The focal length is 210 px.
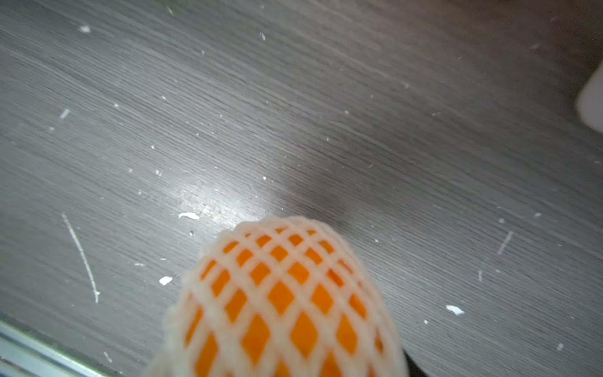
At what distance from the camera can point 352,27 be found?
12.5 centimetres

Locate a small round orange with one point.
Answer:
[280,297]

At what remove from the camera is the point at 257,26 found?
130 millimetres

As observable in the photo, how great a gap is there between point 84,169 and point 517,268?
323mm

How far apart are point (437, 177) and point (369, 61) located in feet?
0.269

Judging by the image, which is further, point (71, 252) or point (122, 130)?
point (71, 252)

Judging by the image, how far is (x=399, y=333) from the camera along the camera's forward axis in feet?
0.540

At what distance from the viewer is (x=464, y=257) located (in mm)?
147

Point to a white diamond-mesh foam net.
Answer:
[286, 223]

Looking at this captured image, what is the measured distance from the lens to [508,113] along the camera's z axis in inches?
4.98

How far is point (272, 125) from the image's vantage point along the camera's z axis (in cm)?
14.2

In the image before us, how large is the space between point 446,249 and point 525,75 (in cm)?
10.7

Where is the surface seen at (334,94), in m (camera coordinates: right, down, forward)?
(0.028, -0.057, 0.134)

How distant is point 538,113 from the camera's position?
125mm

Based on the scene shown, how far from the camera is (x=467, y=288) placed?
0.152 meters

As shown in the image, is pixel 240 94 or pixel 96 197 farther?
pixel 96 197

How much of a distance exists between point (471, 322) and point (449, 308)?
20mm

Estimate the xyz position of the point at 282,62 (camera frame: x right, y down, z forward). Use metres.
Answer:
(-0.005, -0.075, 0.133)

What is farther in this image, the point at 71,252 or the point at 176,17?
the point at 71,252
